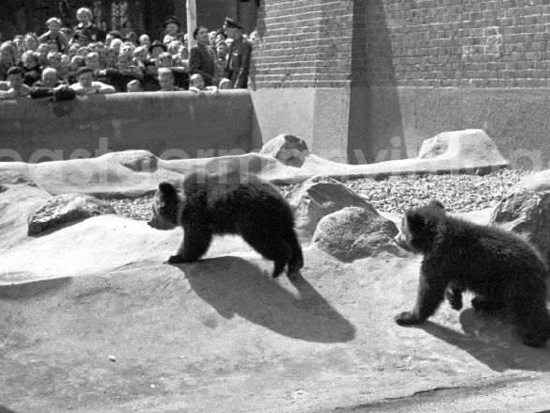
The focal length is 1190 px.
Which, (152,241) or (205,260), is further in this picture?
(152,241)

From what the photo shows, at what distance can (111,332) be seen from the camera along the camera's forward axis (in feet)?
21.2

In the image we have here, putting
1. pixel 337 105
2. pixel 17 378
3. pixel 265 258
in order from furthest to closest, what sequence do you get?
pixel 337 105 → pixel 265 258 → pixel 17 378

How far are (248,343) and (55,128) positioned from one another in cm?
922

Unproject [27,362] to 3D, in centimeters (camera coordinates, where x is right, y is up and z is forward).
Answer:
(-124, -79, 608)

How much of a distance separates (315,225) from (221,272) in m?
1.72

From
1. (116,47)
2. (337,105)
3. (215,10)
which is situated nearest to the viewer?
(337,105)

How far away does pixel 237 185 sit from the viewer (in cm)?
692

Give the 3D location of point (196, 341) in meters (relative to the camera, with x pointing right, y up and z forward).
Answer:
(-0.42, -0.72, 6.40)

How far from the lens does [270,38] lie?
16.9m

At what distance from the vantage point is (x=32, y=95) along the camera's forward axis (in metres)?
15.0

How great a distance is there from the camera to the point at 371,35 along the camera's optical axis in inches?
596

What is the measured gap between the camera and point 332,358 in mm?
6208

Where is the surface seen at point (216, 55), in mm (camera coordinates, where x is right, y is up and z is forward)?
(-945, 2442, 19321)

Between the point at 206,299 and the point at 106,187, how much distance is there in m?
5.57

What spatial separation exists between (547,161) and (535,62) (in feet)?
3.51

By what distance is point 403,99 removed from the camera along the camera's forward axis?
48.3 ft

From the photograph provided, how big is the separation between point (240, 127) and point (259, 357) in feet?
35.3

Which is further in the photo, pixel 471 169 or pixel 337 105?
pixel 337 105

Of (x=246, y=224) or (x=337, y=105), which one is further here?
(x=337, y=105)

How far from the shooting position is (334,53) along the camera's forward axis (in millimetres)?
15485

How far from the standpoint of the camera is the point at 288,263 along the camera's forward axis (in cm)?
698

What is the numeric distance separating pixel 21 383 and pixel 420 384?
6.36 ft
